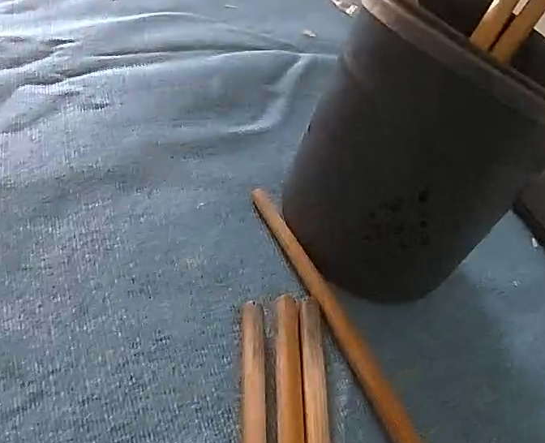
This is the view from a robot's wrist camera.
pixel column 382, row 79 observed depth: 133 mm.
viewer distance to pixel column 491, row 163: 130 mm.
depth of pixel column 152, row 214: 176 mm.
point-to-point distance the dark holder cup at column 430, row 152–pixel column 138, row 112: 130 mm.
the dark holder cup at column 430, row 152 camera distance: 134 mm.
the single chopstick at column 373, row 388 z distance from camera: 151 mm.
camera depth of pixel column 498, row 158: 128 mm.
